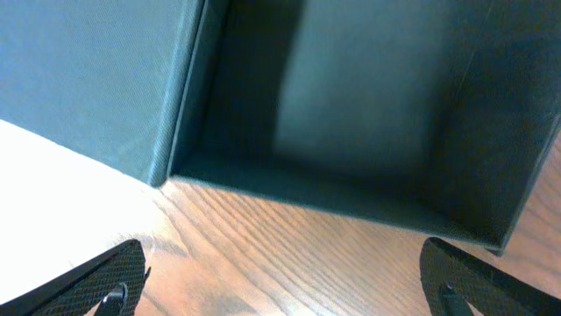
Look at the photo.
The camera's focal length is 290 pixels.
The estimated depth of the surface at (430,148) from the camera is 22.4 centimeters.
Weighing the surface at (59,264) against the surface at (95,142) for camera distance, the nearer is the surface at (95,142).
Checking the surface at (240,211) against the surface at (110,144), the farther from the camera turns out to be the surface at (240,211).
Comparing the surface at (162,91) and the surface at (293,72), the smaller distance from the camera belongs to the surface at (162,91).
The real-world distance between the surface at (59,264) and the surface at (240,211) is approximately 13.8 centimeters.
